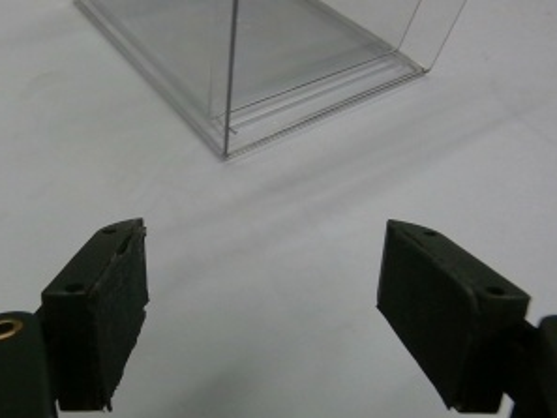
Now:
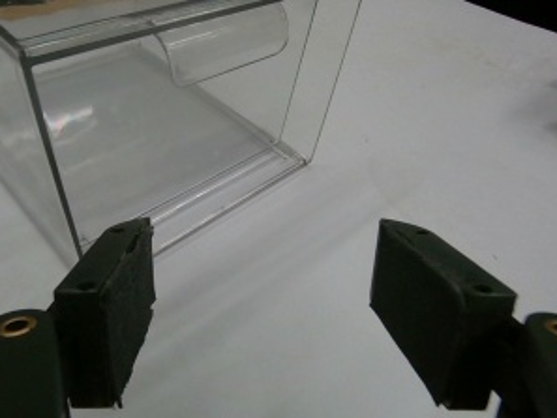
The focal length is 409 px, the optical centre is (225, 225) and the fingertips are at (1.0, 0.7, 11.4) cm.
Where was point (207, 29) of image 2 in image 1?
out of view
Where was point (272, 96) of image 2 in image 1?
[396, 8]
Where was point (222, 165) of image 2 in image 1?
[335, 68]
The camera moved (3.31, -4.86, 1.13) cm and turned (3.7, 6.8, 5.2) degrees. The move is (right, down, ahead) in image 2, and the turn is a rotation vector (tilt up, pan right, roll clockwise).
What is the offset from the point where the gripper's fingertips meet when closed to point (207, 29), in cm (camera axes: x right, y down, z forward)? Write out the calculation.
In image 1: out of view, so can't triangulate
Depth ≈ 13.8 cm
Right of the camera = (x - centre x) · depth / focal length = (207 - 225) · 13.8 / 409 = -0.6 cm
Down from the camera = (y - centre y) · depth / focal length = (29 - 225) · 13.8 / 409 = -6.6 cm
From the fingertips = (right, down, depth) - fingertips = (-0.6, -6.6, 13.8) - (1.0, 0.7, 11.4) = (-1.6, -7.3, 2.4) cm
Between the fingers? no
